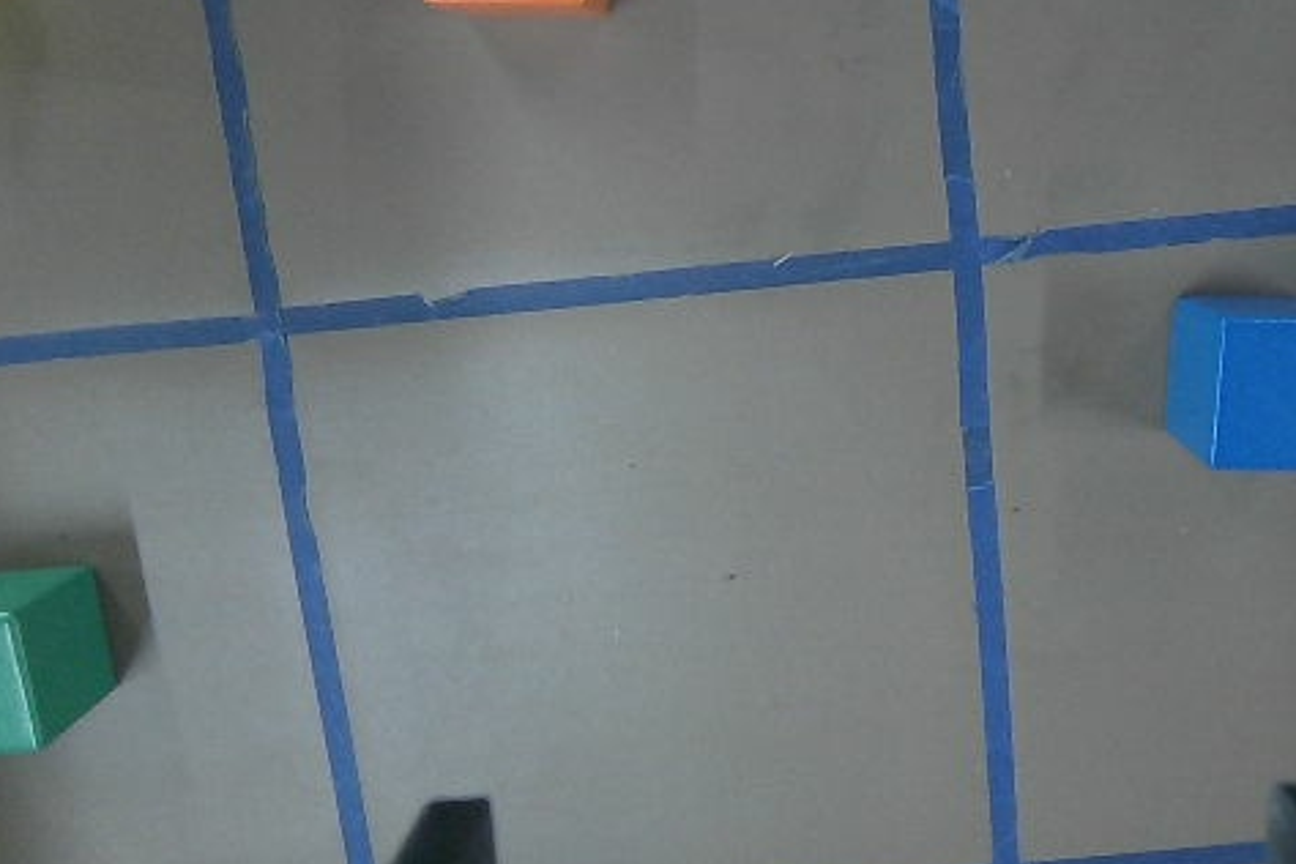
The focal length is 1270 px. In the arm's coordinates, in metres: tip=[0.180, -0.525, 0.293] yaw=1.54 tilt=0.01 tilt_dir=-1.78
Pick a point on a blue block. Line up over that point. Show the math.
Blue block: at (1270, 373)
Spot straight below the gripper: (823, 432)
Gap right in the image: about 0.138 m
Gap up in the image: about 0.024 m
Image right, in the arm's axes = (cos(yaw), sin(yaw)) = (cos(1.54), sin(1.54)) = (0.031, 1.000)
Image up, in the arm's axes = (-sin(yaw), cos(yaw)) = (-1.000, 0.031)
Move = gap right * image right + gap up * image up = 0.138 * (0.031, 1.000) + 0.024 * (-1.000, 0.031) = (-0.020, 0.139) m
Target = tip + move = (0.180, -0.525) + (-0.020, 0.139) = (0.160, -0.386) m
Length of the move = sqrt((-0.020)^2 + 0.139^2) = 0.140 m
Already lined up (within 0.02 m)? 0.140 >= 0.02, so no
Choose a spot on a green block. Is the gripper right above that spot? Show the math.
Green block: at (4, 654)
Spot straight below the gripper: (823, 432)
Gap right in the image: about -0.273 m
Gap up in the image: about -0.059 m
Image right, in the arm's axes = (cos(yaw), sin(yaw)) = (cos(1.54), sin(1.54)) = (0.031, 1.000)
Image up, in the arm's axes = (-sin(yaw), cos(yaw)) = (-1.000, 0.031)
Move = gap right * image right + gap up * image up = -0.273 * (0.031, 1.000) + (-0.059) * (-1.000, 0.031) = (0.051, -0.275) m
Target = tip + move = (0.180, -0.525) + (0.051, -0.275) = (0.231, -0.800) m
Length of the move = sqrt(0.051^2 + (-0.275)^2) = 0.280 m
Lined up (within 0.02 m)? 0.280 >= 0.02, so no
